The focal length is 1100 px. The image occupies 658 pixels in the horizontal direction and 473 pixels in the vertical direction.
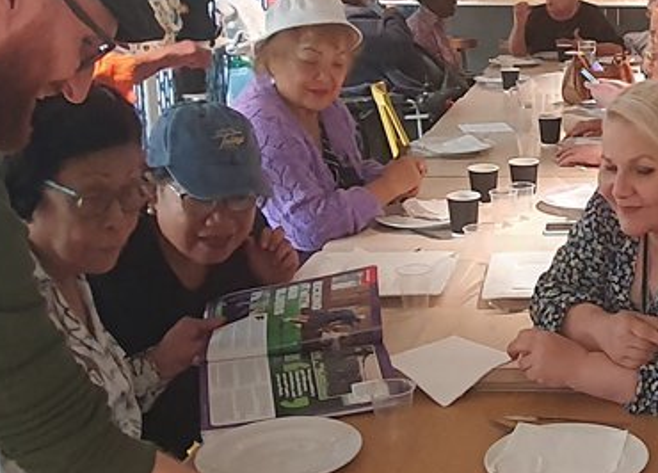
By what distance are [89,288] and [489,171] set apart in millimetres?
1445

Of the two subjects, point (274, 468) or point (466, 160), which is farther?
point (466, 160)

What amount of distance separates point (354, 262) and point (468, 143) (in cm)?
147

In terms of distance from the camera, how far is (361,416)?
6.10 ft

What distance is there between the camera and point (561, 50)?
6.37 meters

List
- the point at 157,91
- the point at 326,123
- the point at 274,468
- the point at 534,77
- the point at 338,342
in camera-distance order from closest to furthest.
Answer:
the point at 274,468 → the point at 338,342 → the point at 326,123 → the point at 534,77 → the point at 157,91

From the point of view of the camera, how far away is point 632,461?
5.40 feet

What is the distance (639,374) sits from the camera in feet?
6.01

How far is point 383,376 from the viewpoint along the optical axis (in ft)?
6.34

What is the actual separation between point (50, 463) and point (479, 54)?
922 centimetres

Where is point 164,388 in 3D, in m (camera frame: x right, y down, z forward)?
(-0.31, 0.29, 2.10)

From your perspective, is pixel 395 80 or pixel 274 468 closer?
pixel 274 468

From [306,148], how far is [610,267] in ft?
3.71

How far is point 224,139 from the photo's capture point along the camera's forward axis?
2.19 m

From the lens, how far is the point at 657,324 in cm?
190

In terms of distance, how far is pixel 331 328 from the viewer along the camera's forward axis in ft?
6.72

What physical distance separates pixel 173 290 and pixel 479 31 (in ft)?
26.5

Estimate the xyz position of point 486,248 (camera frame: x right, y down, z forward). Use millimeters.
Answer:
(393, 27, 2770)

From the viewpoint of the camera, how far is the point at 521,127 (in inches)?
165

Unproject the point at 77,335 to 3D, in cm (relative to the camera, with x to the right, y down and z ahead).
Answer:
(-38, 15, 169)

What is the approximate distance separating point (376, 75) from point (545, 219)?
10.2 feet

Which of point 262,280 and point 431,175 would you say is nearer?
point 262,280

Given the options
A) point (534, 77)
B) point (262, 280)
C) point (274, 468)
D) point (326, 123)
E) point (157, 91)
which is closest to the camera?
point (274, 468)
